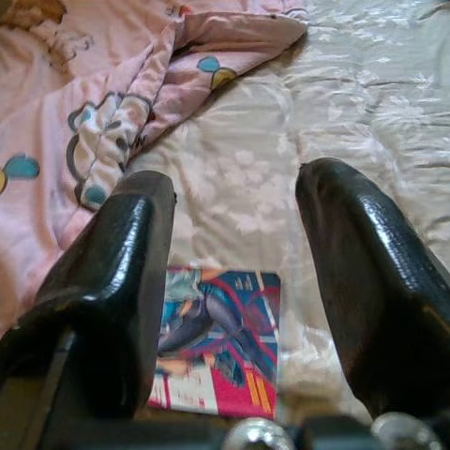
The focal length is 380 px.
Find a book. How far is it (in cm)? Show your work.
Location: (217, 352)
Edge pixels: (211, 413), (219, 270)
Size in the image = sqrt((219 - 211)^2 + (413 - 270)^2) = 143 px
Real size: about 14.3 cm
Distance from the camera = focal length * real size / size in the image = 380 * 14.3 / 143 = 38.0 cm
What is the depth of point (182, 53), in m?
0.655
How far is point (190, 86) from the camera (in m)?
0.609
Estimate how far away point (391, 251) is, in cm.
6.3
